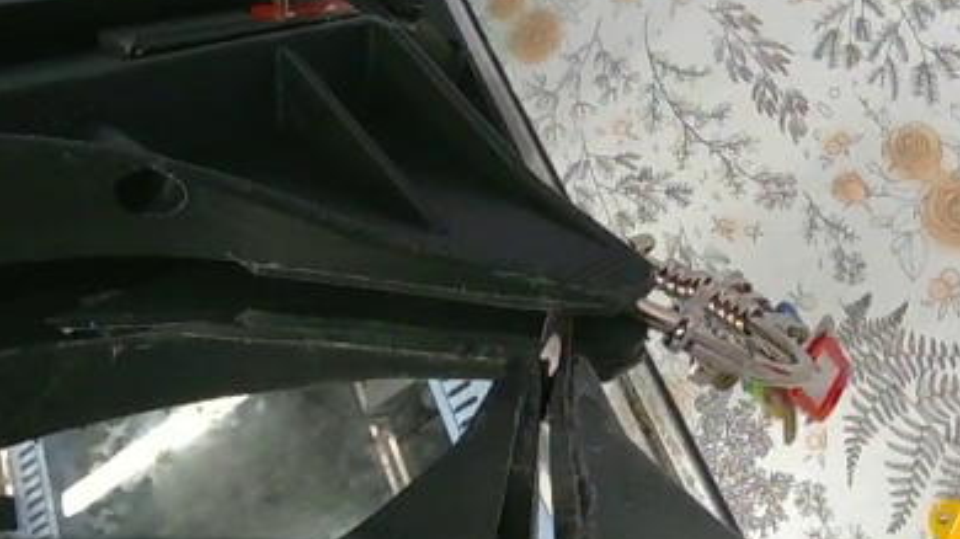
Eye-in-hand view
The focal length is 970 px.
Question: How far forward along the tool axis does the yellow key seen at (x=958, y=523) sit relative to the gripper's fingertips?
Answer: 11.1 centimeters

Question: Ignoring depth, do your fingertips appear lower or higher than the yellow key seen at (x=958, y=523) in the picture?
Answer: Higher

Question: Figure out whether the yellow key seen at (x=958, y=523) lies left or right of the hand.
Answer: Right

